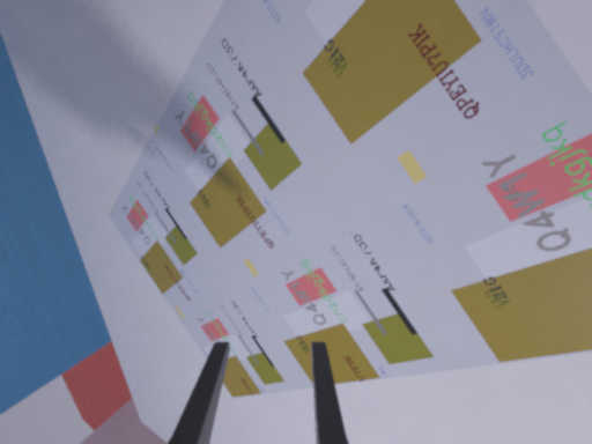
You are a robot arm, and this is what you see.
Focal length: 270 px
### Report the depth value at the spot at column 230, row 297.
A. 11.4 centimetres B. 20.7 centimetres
B.

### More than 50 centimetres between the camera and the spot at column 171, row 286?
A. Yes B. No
B.

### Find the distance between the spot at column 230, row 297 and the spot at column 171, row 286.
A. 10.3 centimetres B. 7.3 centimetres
B.

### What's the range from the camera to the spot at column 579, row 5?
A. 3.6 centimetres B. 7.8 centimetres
B.

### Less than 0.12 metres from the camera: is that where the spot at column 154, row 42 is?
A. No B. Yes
A.

